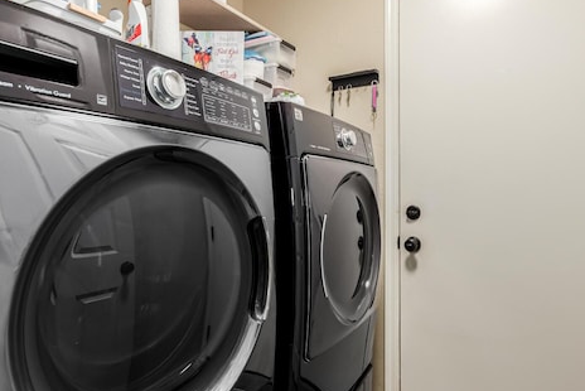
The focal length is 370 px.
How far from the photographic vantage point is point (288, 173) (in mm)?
980

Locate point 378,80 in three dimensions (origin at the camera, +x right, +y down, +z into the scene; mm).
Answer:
(431, -568, 1755)

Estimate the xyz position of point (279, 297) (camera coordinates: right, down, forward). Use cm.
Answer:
(-3, 26, 96)

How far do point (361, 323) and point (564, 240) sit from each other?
862mm

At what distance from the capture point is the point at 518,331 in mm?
1401

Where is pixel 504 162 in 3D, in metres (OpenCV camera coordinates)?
(0.89, -0.14, 1.43)

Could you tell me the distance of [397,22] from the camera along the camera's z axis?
1.70 metres

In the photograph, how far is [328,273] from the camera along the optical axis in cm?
107

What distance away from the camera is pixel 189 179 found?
2.40 ft

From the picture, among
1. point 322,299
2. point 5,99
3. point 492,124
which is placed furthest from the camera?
point 492,124

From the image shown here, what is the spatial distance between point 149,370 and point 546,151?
4.92ft

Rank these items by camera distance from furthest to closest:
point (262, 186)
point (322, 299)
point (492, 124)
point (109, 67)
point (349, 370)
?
point (492, 124) > point (349, 370) > point (322, 299) > point (262, 186) > point (109, 67)

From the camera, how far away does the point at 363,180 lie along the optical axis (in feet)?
4.38

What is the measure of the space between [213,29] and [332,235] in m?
1.28

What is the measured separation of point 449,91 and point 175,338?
1.45 meters

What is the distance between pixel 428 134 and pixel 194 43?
1074 mm

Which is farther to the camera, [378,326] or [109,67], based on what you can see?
[378,326]

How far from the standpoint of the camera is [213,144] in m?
0.74

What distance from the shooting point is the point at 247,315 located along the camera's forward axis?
0.81 m

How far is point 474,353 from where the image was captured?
4.91ft

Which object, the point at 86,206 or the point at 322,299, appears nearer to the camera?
the point at 86,206

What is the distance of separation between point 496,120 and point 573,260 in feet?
2.05

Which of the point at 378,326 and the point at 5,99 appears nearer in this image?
the point at 5,99
